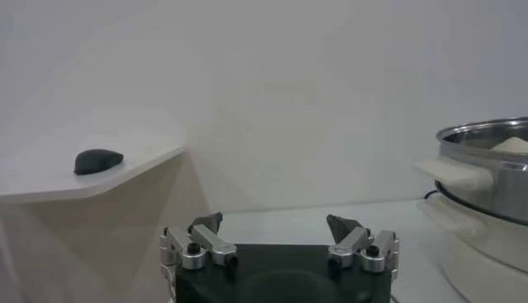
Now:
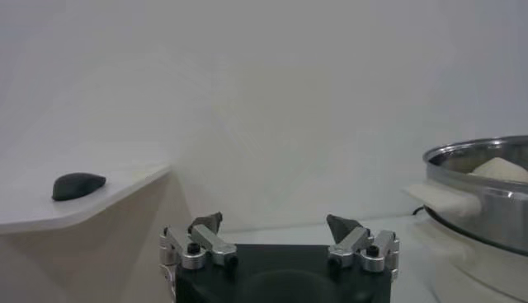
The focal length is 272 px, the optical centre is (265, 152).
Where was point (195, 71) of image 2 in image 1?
[208, 51]
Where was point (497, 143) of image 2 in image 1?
[514, 124]
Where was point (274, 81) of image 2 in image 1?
[287, 62]
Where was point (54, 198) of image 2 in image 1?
[76, 172]
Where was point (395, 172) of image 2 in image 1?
[408, 155]
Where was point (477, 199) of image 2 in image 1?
[489, 173]
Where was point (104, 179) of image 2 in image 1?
[122, 156]
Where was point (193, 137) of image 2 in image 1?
[206, 118]
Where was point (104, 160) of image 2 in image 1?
[121, 139]
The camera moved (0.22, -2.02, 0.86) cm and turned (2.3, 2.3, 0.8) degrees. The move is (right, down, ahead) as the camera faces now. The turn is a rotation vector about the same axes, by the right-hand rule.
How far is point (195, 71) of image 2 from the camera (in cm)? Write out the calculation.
In image 1: (208, 51)
Lens distortion: small
With the camera's turn undone = (208, 51) rotated by (-2.3, -2.3, -0.8) degrees = (196, 63)
Disparity in y = 63 - 71 = -8 px, too small to triangulate
Estimated depth ≈ 66.4 cm
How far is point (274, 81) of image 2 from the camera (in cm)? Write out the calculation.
In image 1: (287, 62)
Lens distortion: small
With the camera's turn undone = (287, 62) rotated by (-2.3, -2.3, -0.8) degrees = (275, 74)
Disparity in y = 74 - 81 = -7 px, too small to triangulate
Estimated depth ≈ 65.5 cm
